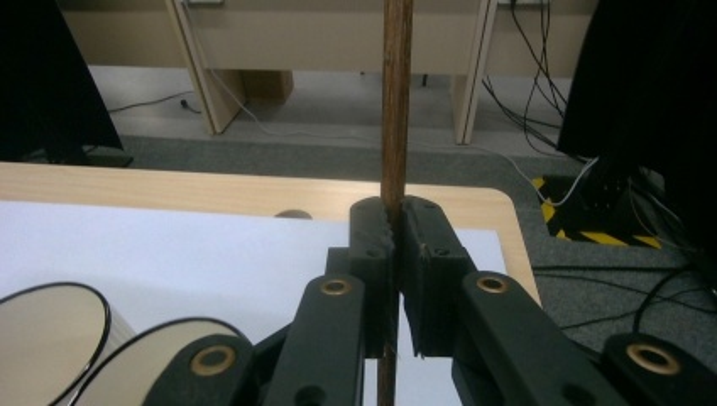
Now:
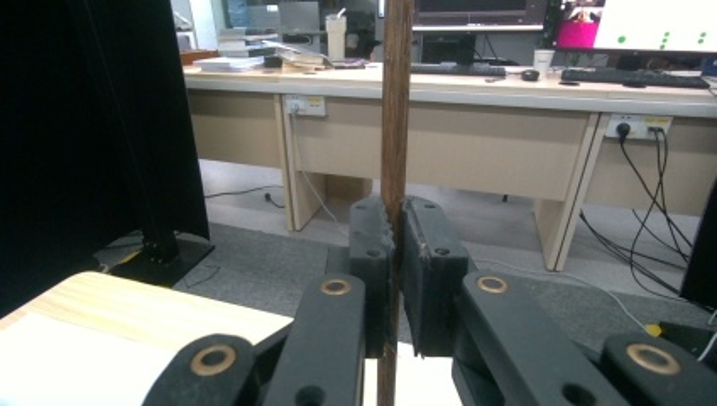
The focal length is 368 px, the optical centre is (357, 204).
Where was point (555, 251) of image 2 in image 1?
[462, 124]
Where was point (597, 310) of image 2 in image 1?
[495, 172]
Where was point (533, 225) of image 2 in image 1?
[448, 106]
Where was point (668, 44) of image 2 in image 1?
out of view
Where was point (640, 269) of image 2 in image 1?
[536, 135]
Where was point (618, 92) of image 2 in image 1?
out of view
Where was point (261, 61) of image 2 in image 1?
out of view
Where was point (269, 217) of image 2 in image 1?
[188, 124]
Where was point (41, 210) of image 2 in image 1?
out of view
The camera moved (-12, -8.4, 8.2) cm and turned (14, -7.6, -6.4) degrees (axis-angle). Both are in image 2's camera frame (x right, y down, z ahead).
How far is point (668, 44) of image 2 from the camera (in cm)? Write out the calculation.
In image 1: out of view, so can't triangulate
Depth ≈ 135.9 cm
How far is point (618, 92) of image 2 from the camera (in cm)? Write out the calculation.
In image 1: out of view, so can't triangulate
Depth ≈ 121.0 cm
